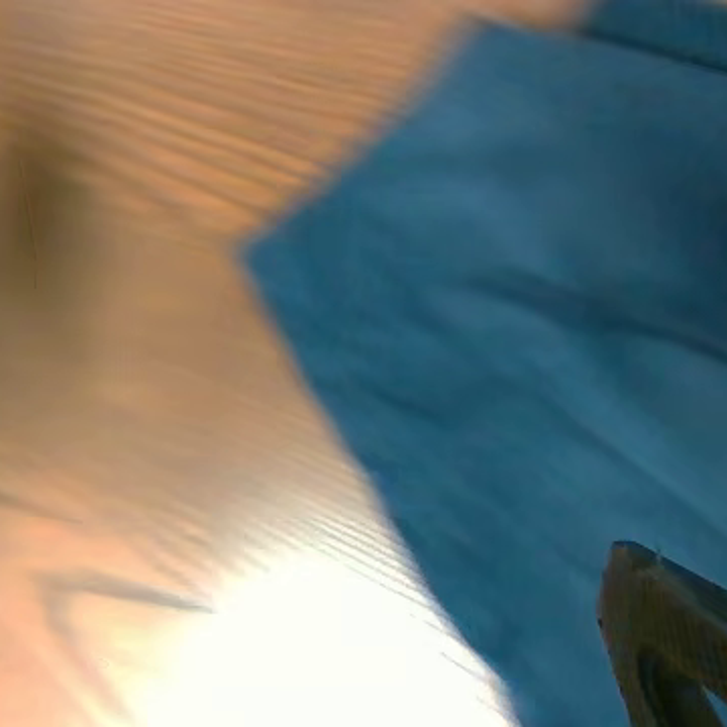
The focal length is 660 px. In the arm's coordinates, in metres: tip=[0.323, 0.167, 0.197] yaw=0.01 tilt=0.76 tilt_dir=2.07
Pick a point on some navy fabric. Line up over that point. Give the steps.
Navy fabric: at (592, 289)
Spot straight below the gripper: (470, 545)
Gap right in the picture ≈ 0.057 m
Gap up in the picture ≈ 0.106 m
Picture right, in the arm's axes = (cos(yaw), sin(yaw)) = (cos(0.01), sin(0.01)) = (1.000, 0.010)
Picture up, in the arm's axes = (-sin(yaw), cos(yaw)) = (-0.010, 1.000)
Move = gap right · picture right + gap up · picture up = 0.057 · (1.000, 0.010) + 0.106 · (-0.010, 1.000) = (0.056, 0.107) m
Target = tip + move = (0.323, 0.167) + (0.056, 0.107) = (0.379, 0.274) m
Distance to move = √(0.056² + 0.107²) = 0.121 m
Lined up before the move (within 0.02 m)? 0.121 ≥ 0.02, so no
